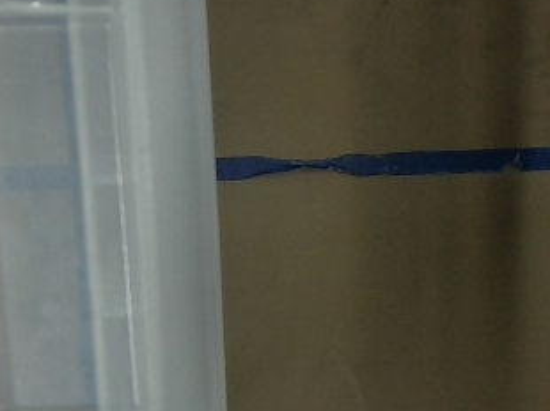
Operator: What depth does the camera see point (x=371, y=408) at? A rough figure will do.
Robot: 37 cm
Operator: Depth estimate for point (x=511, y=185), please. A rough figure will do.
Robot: 34 cm
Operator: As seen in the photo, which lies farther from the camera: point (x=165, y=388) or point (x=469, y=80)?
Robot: Point (x=469, y=80)
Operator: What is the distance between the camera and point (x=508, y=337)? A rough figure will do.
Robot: 36 cm
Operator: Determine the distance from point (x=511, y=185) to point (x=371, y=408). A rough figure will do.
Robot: 12 cm
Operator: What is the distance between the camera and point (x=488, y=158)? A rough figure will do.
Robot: 34 cm
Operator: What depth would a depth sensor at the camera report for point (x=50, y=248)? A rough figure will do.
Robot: 32 cm
